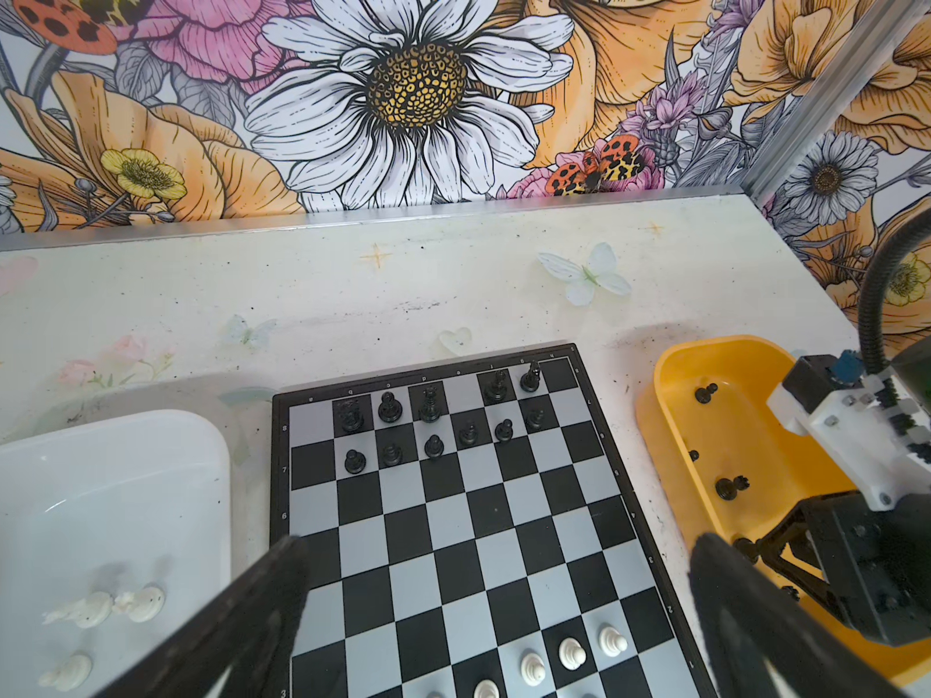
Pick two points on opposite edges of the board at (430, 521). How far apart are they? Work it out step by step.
Real size: about 28.8 cm
Edge pixels: (271, 521), (645, 521)
Size in the image = 645 - 271 = 374 px
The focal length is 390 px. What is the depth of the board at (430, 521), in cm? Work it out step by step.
Distance from the camera = focal length * real size / size in the image = 390 * 28.8 / 374 = 30.0 cm
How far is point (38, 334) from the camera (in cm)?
34.4
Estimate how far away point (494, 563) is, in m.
0.29
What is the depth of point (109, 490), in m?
0.28
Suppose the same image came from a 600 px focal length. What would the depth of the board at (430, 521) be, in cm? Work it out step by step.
Distance from the camera = focal length * real size / size in the image = 600 * 28.8 / 374 = 46.2 cm
